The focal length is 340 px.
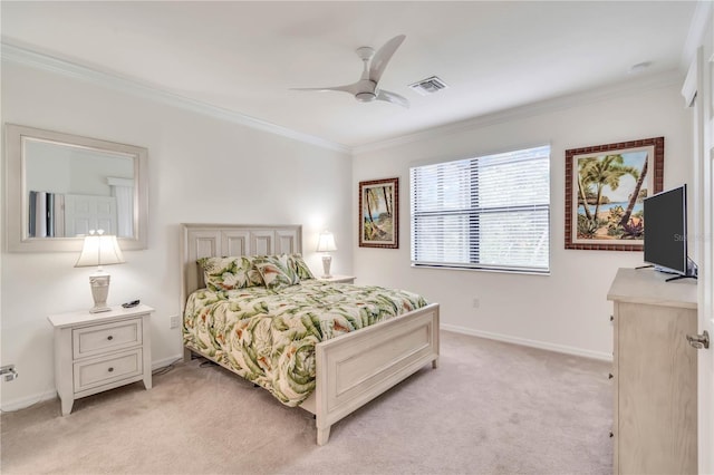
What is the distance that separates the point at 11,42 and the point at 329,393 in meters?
3.28

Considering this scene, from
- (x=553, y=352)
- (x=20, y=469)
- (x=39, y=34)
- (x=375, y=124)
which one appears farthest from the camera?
(x=375, y=124)

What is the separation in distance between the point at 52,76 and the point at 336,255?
363cm

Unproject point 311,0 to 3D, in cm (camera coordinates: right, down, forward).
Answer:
(-26, -139, 199)

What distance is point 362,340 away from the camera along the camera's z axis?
2359 millimetres

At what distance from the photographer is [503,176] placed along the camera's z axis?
156 inches

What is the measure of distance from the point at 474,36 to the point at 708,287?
6.61 feet

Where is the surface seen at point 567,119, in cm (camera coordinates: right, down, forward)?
(216, -121, 349)

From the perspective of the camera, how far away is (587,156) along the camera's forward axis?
3361 mm

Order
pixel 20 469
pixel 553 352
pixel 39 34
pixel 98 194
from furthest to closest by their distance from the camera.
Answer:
pixel 553 352, pixel 98 194, pixel 39 34, pixel 20 469

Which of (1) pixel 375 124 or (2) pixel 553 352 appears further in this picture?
(1) pixel 375 124

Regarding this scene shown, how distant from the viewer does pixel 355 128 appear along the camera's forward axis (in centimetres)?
443

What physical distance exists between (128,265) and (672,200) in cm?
404

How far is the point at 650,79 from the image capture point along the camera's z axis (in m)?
3.00

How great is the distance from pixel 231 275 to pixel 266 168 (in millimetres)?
1535

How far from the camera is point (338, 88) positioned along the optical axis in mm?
2449

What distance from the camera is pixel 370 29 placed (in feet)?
7.42

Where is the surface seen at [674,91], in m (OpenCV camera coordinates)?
(2.75, -1.26, 2.94)

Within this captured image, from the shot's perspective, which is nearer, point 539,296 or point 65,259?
point 65,259

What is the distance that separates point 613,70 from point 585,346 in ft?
8.43

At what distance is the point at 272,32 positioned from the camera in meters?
2.31

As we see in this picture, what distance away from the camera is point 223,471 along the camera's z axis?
1830 millimetres

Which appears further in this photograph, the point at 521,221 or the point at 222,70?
the point at 521,221
